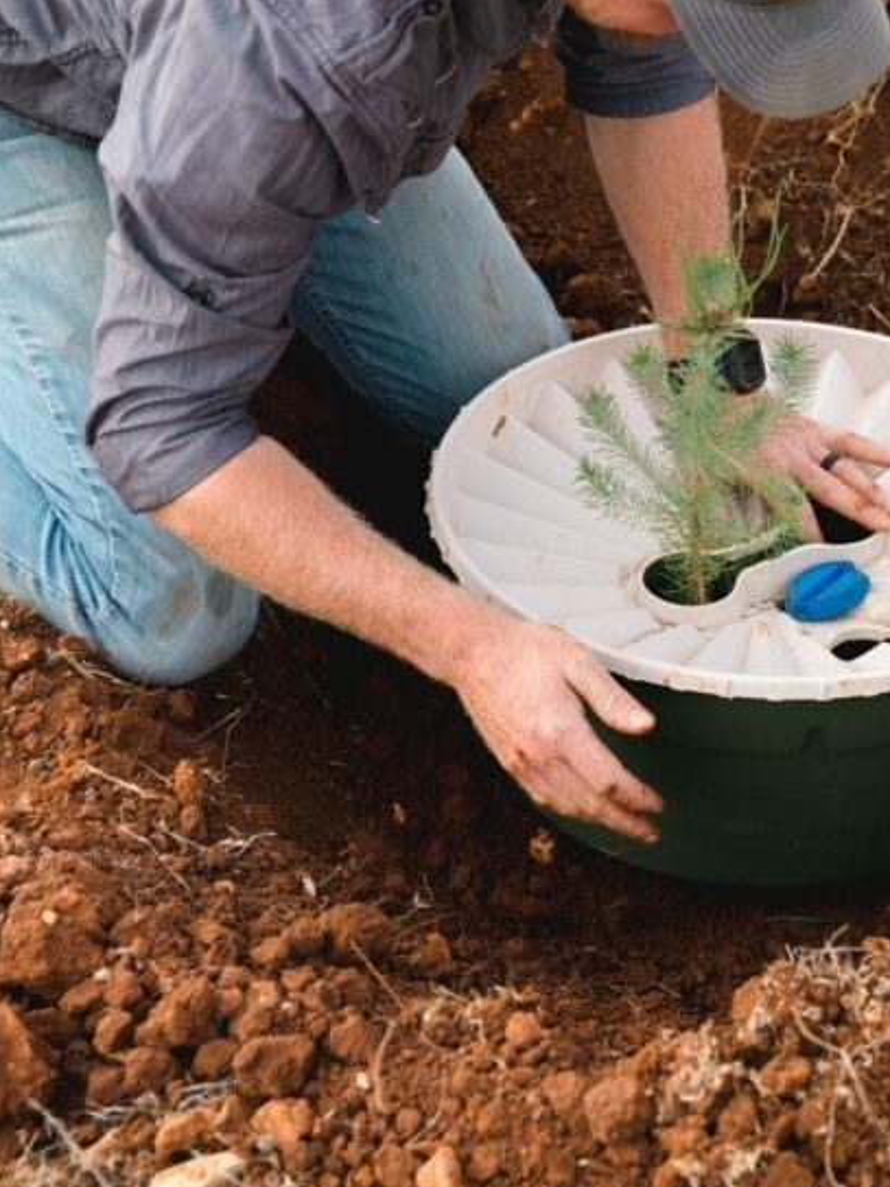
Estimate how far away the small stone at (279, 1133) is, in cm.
204.9
